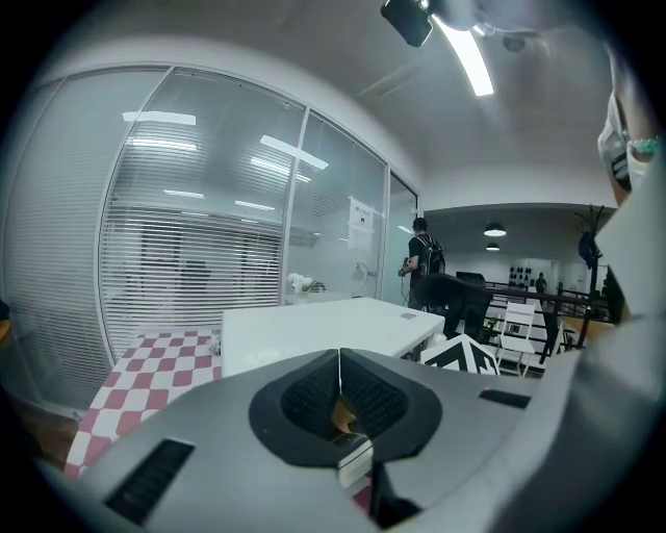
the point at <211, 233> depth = 686 millimeters
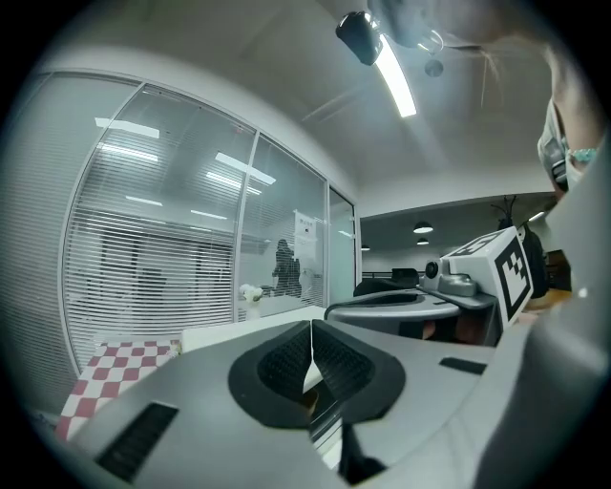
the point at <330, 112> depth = 1540 millimeters
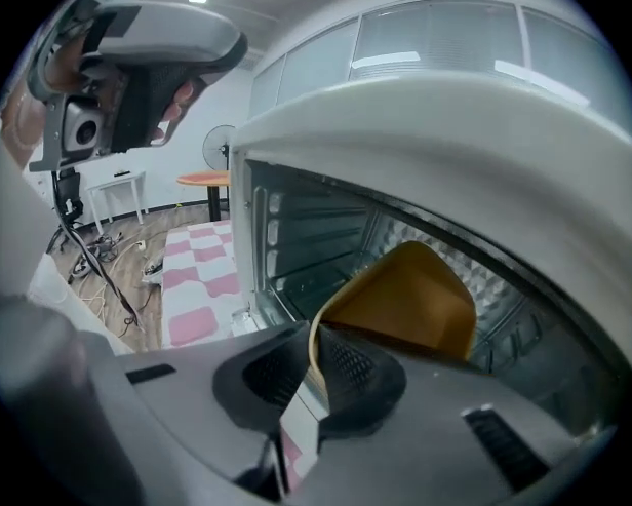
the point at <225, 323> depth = 222 millimeters
